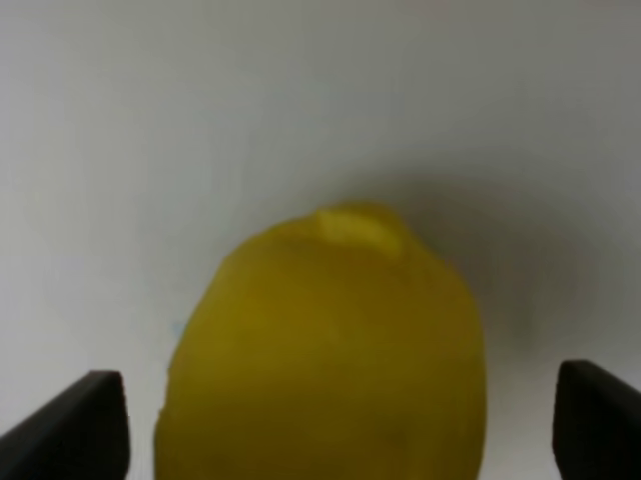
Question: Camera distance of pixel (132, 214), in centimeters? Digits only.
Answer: 15.8

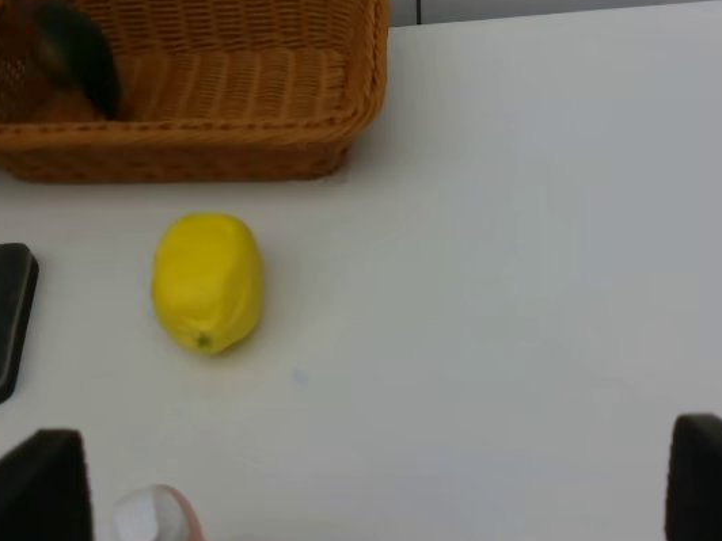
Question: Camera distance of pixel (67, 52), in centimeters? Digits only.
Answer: 53.0

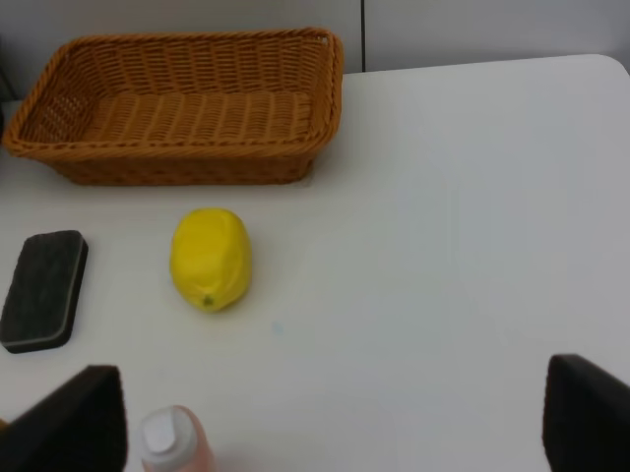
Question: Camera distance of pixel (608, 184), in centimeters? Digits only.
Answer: 50.9

